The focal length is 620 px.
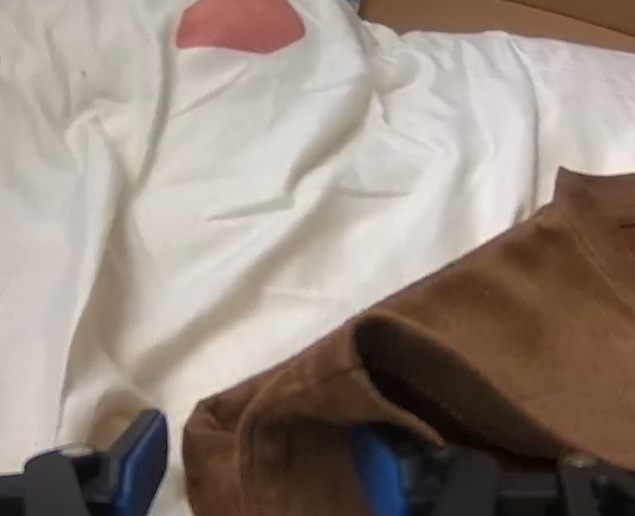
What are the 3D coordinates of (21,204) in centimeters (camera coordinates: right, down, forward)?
(-12.7, -2.4, 24.1)

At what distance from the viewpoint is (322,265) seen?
23.8 centimetres

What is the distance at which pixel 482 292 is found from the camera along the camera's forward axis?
223 millimetres

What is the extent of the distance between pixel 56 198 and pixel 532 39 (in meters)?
0.342

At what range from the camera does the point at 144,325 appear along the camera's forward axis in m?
0.208

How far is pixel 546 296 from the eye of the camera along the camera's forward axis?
22.8cm

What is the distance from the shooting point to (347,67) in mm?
311

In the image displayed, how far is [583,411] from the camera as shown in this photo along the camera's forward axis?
19.6 cm

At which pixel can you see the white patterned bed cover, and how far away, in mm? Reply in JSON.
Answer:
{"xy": [182, 192], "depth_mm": 249}

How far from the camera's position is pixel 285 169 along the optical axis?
0.256m

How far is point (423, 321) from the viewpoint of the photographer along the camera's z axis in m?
0.211

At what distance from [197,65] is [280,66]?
0.139ft

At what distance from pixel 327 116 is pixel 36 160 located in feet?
0.447

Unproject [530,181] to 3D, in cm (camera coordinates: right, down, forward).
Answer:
(10.1, -3.6, 27.6)

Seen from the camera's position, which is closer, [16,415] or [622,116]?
[16,415]

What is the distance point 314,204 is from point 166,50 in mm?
109

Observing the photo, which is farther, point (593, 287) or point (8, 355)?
point (593, 287)
